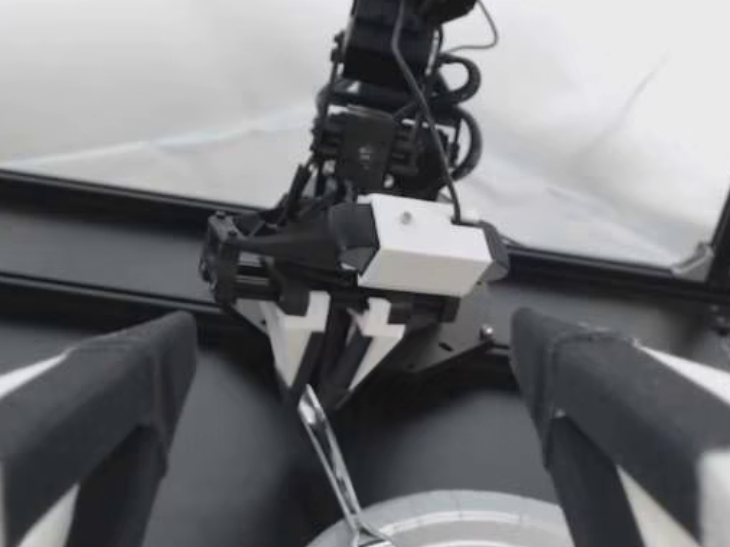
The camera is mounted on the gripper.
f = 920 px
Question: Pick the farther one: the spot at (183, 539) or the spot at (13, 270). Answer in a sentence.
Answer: Between the spot at (183, 539) and the spot at (13, 270), the object deeper in the scene is the spot at (13, 270).

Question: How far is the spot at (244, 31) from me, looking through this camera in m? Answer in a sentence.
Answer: In this image, the depth of the spot at (244, 31) is roughly 0.930m.

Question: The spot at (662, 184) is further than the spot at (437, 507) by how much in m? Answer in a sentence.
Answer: Taking the spot at (437, 507) as the reference, the spot at (662, 184) is farther away by 0.363m.

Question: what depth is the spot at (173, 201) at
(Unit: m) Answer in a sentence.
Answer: The camera is separated from the spot at (173, 201) by 0.812m.

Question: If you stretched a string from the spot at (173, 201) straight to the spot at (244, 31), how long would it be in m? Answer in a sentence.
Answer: The distance separating the spot at (173, 201) and the spot at (244, 31) is roughly 0.221m.

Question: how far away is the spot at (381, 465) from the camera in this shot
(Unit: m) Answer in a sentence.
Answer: The spot at (381, 465) lies at roughly 0.566m from the camera.

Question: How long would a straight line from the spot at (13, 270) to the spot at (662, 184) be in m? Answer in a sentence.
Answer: The Euclidean distance from the spot at (13, 270) to the spot at (662, 184) measures 0.594m.

